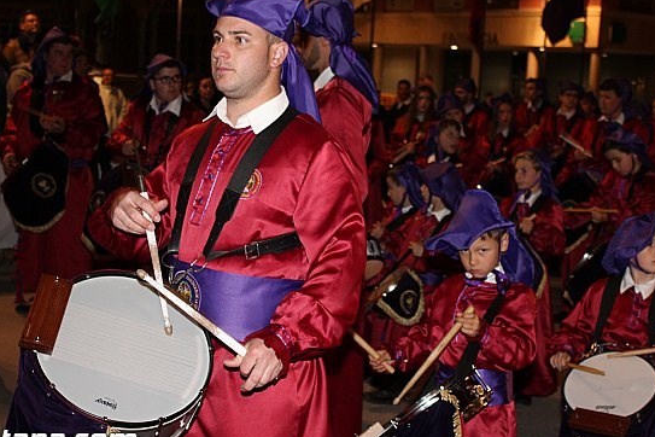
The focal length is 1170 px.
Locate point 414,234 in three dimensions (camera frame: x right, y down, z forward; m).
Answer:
(0.56, 0.10, 7.51)

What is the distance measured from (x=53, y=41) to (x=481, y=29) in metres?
9.65

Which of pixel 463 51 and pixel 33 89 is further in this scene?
pixel 463 51

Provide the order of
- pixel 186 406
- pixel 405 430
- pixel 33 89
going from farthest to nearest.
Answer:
pixel 33 89 > pixel 405 430 > pixel 186 406

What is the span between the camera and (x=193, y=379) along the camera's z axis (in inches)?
130

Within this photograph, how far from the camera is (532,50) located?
31.7 m

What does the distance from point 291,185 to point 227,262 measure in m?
0.31

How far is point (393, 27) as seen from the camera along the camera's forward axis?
34585mm

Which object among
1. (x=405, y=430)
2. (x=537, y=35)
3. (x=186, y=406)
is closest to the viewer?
(x=186, y=406)

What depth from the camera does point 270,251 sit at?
356cm

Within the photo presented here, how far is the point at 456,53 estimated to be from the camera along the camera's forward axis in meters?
34.3

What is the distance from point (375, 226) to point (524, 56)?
26130mm

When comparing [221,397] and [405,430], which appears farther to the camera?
[405,430]

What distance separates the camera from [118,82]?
72.3 ft

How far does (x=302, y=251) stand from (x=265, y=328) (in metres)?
0.34

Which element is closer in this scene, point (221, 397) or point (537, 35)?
point (221, 397)

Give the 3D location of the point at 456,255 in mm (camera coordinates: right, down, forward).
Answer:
(596, 170, 5397)

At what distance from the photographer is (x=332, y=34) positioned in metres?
5.96

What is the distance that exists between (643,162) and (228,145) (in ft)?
20.4

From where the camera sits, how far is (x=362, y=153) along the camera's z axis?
5.80 meters

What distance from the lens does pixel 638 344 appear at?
219 inches

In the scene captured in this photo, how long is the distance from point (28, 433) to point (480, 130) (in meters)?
12.4

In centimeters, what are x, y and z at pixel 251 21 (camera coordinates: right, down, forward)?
(-24, -62, 368)
